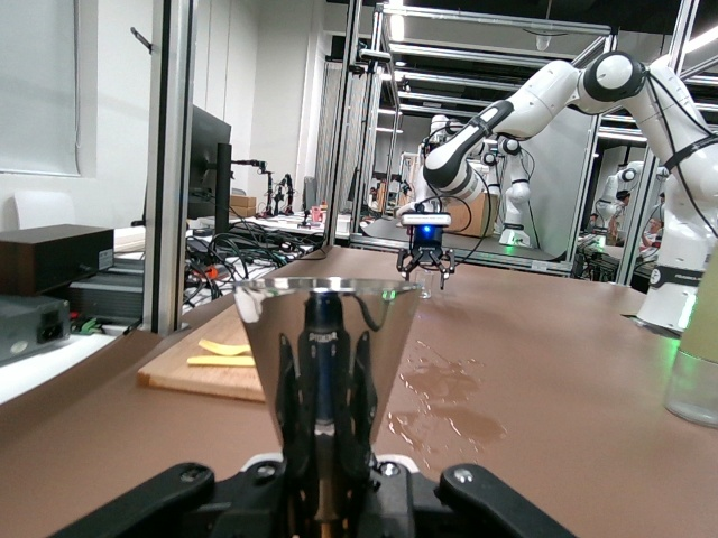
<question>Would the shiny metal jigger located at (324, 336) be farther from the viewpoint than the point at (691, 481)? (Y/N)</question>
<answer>N</answer>
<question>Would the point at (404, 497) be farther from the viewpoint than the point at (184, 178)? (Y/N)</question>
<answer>N</answer>
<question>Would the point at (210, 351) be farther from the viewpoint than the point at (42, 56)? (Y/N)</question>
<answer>N</answer>
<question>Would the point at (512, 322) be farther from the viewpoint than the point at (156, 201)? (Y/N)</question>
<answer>Y</answer>
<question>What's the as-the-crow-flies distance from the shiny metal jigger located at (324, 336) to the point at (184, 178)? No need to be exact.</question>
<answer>0.54 m</answer>
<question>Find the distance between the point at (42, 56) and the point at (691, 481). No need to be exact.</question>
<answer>3.30 m</answer>
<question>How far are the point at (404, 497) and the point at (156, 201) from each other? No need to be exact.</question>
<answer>0.55 m</answer>
